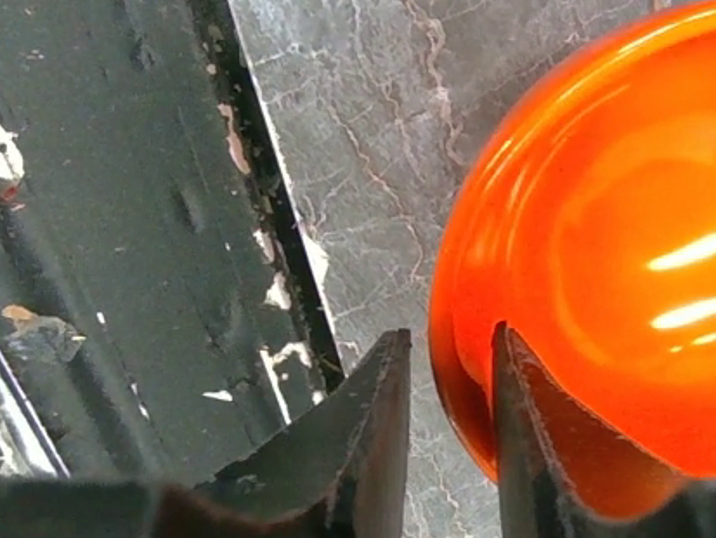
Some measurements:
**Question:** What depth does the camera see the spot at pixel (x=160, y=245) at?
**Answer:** 162 millimeters

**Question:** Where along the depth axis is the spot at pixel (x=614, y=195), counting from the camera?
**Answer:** 152 millimeters

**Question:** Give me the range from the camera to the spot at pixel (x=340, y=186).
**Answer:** 165 millimeters

